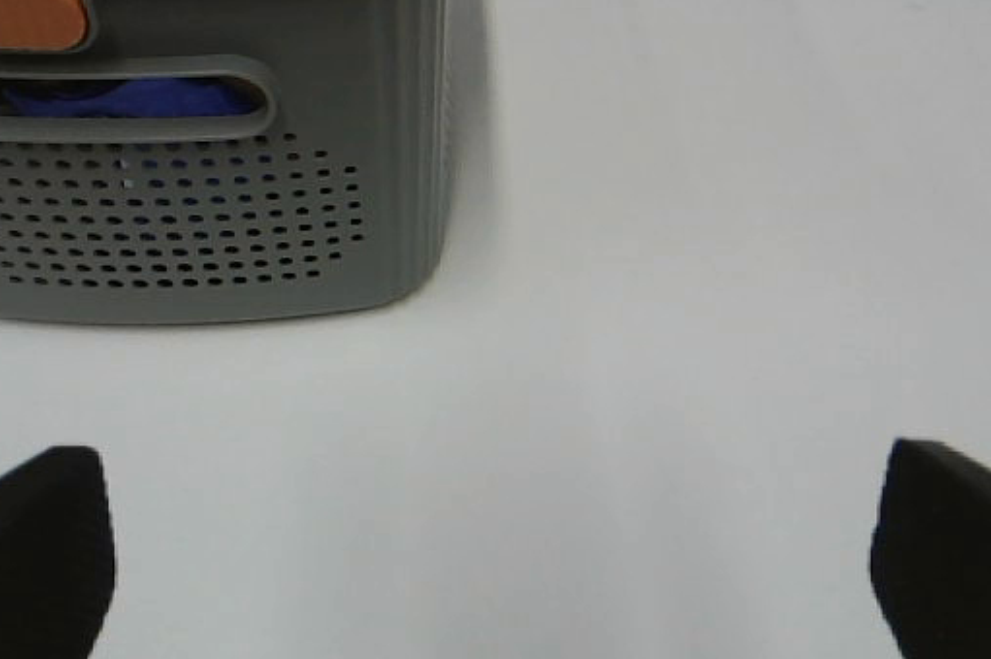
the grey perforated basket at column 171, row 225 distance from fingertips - 29.3 cm
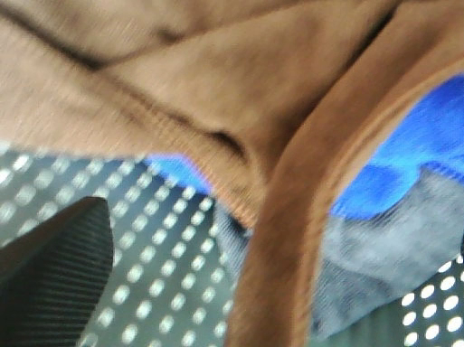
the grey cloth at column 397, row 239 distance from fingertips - 9.1 cm
